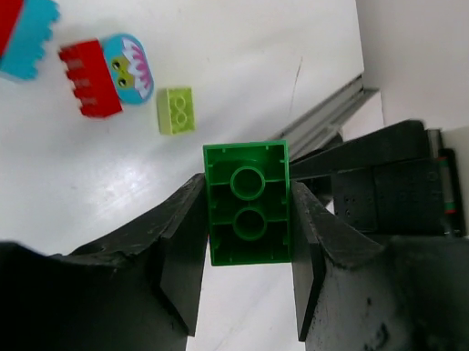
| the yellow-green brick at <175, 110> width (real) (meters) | 0.037 |
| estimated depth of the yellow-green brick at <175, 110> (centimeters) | 36.7 |
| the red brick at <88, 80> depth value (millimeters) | 287 |
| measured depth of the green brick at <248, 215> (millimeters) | 144 |
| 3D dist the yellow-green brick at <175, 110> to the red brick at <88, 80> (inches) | 3.8 |
